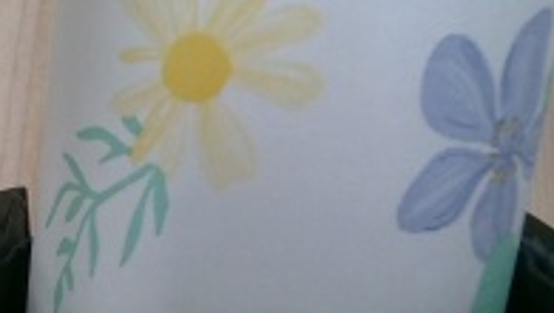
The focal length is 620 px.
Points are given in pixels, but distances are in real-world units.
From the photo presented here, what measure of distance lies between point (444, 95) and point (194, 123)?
2.3cm

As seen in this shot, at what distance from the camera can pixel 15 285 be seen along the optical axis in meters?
0.082

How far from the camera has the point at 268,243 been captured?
0.195 feet

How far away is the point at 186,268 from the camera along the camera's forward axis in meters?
0.061

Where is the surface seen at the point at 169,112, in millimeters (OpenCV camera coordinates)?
(-11, -4, 60)

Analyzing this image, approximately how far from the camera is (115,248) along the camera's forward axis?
6.3 centimetres

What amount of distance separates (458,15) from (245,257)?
0.029 m

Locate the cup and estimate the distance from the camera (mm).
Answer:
[277, 206], 59 mm

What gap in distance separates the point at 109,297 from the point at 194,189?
16 millimetres

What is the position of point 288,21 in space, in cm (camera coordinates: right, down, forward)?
(0.1, -1.2, 5.7)

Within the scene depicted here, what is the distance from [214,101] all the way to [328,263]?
0.019m

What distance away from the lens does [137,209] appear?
6.1cm

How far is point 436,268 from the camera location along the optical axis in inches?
2.50

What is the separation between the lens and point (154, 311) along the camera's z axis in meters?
0.062

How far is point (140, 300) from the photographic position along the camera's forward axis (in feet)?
0.204
